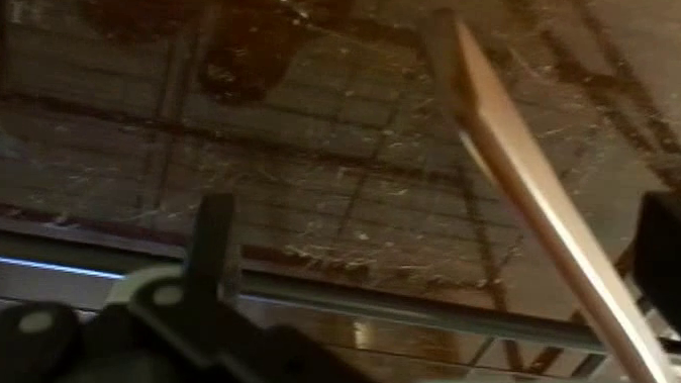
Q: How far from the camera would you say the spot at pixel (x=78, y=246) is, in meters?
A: 0.359 m.
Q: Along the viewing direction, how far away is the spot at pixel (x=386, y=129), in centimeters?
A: Roughly 50.1 cm from the viewpoint.
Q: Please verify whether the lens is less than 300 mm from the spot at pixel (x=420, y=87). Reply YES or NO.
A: NO
